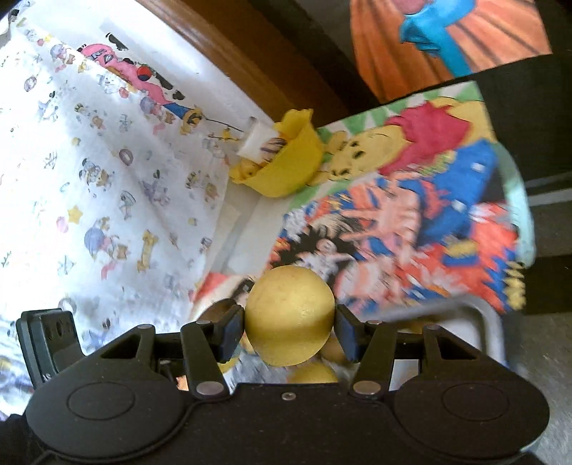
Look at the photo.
Guess how far the surface at (x=306, y=347) is from the lens.
A: 185 millimetres
B: 126 millimetres
B: 126 millimetres
Find the distance between the surface at (x=403, y=71) and the camera.
A: 1244 millimetres
B: 566 millimetres
B: 566 millimetres
whats closer to the camera the surface at (x=137, y=388) or the surface at (x=261, y=43)
A: the surface at (x=137, y=388)
B: the surface at (x=261, y=43)
A: the surface at (x=137, y=388)
